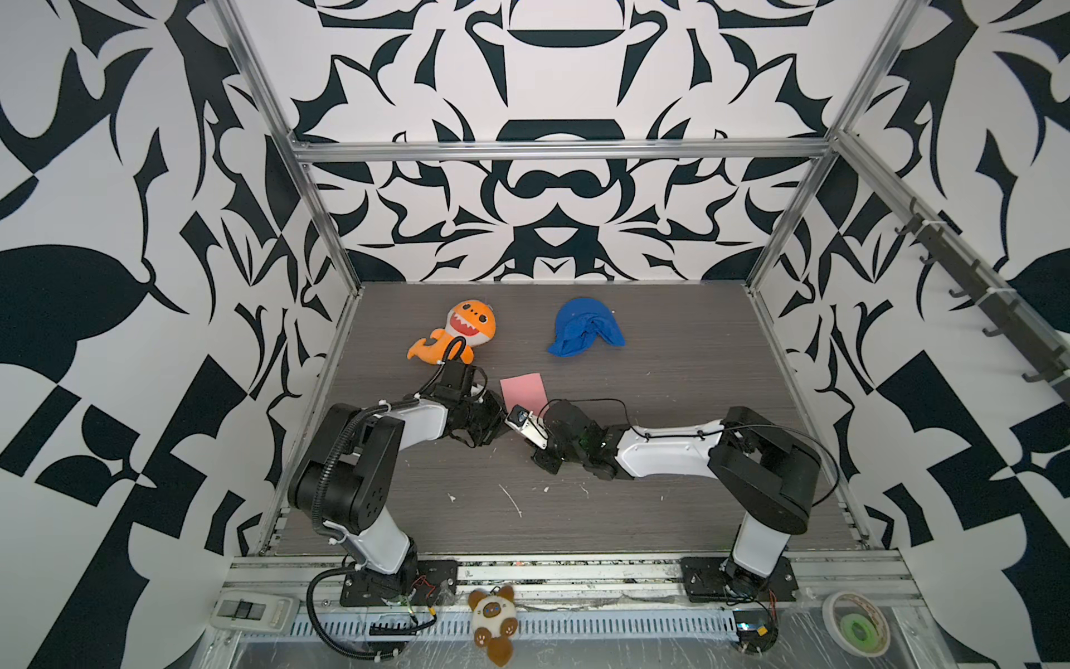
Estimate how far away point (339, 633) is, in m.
0.710
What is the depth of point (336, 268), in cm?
119.6
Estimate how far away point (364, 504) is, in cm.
46.9
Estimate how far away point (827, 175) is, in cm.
99.1
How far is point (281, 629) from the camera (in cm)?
69.1
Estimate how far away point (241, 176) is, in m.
0.818
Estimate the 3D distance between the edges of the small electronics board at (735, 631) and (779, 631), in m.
0.069
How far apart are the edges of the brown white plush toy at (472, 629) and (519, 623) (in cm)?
7.8
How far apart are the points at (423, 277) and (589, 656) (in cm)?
100.6
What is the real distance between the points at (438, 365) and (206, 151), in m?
0.541
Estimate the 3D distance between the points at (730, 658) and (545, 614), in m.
0.308
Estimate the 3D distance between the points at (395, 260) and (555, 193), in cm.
49.7
